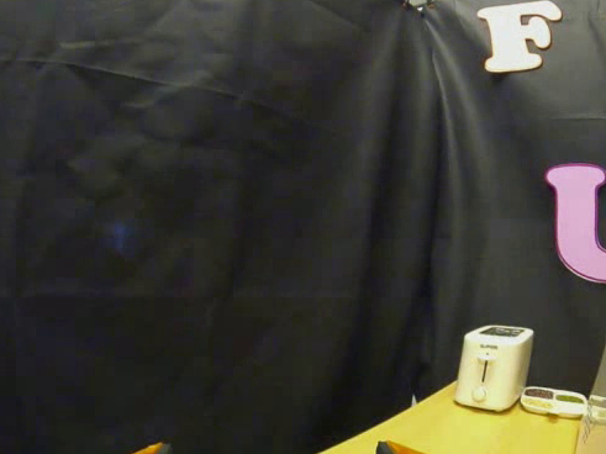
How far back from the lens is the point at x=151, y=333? 48.5 cm
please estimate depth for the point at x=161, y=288 50.2 cm
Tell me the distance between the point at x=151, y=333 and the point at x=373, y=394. 55.6 cm
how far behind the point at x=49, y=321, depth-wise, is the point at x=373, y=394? 40.6 cm
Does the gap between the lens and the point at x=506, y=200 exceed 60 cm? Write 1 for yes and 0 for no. 1
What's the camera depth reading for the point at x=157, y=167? 51.5 cm
